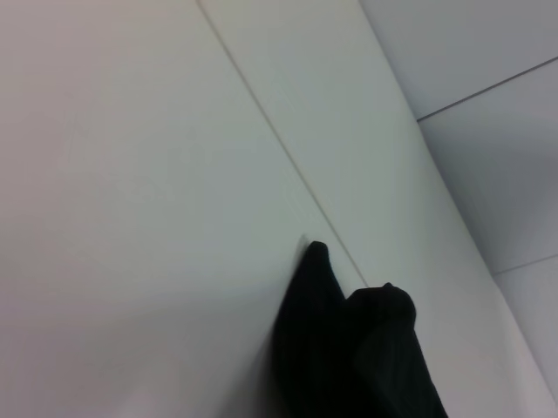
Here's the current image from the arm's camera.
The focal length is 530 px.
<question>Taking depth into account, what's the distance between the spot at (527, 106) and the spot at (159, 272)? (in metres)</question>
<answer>0.849 m</answer>
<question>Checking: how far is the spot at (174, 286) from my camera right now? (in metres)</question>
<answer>0.223 m</answer>
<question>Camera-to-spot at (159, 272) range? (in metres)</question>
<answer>0.218 m</answer>
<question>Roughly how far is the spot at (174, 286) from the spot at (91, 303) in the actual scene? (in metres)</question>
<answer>0.045 m</answer>
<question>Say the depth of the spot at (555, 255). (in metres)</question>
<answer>1.011 m</answer>
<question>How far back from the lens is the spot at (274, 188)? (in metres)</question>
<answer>0.342 m</answer>
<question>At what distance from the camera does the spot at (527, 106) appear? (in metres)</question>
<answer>0.895 m</answer>
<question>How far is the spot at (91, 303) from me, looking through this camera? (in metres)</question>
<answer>0.183 m</answer>
